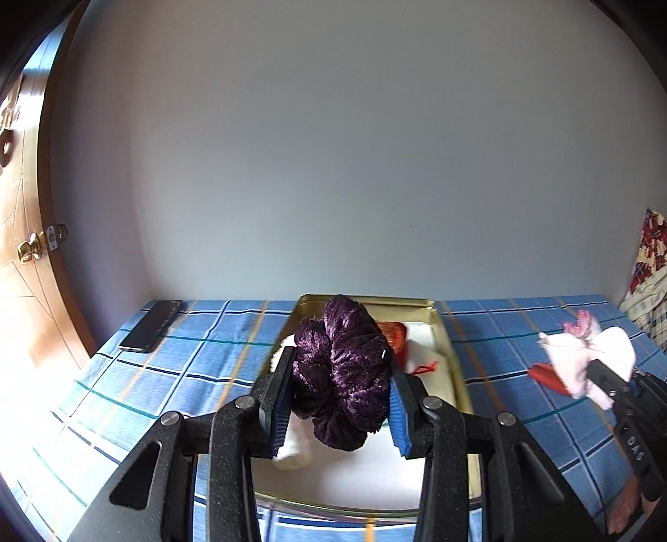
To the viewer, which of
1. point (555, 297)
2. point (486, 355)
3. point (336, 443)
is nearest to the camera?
point (336, 443)

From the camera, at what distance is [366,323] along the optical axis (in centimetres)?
11.0

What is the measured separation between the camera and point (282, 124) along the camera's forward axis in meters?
0.329

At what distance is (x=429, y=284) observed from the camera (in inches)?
17.22

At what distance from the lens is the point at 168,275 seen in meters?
0.445

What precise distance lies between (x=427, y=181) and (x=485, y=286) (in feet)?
0.760

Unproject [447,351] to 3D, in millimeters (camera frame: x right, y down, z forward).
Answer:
(124, 71, 259)

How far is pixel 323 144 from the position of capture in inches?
13.56

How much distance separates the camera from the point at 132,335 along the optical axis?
1.107 feet

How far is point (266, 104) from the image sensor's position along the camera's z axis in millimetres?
314

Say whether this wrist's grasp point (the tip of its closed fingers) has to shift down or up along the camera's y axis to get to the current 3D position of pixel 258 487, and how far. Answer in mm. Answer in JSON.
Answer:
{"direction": "down", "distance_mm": 132}

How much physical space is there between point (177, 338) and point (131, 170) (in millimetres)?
348

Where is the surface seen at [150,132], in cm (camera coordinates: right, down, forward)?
(-34.8, -28.9, 31.8)

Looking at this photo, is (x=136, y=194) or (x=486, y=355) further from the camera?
(x=136, y=194)

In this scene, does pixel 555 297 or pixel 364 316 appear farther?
pixel 555 297

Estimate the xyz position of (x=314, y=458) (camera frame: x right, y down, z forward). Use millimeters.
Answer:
(-19, 151, 189)

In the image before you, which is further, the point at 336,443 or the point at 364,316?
the point at 364,316

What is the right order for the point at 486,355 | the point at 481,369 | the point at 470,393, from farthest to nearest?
the point at 486,355
the point at 481,369
the point at 470,393

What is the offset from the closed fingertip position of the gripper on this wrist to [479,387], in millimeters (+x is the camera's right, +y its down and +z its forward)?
(172, 86, 125)

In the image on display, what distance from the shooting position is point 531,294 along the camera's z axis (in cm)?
43.7

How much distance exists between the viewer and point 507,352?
30.6 centimetres

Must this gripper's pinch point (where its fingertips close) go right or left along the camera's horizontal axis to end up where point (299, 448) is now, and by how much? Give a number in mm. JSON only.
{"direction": "left", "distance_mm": 29}

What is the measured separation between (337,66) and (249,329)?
435mm

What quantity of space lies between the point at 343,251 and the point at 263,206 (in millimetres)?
151

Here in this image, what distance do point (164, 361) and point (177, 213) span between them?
0.263 m

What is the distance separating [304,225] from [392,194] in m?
0.148

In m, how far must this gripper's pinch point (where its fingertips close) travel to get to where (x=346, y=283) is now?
0.315
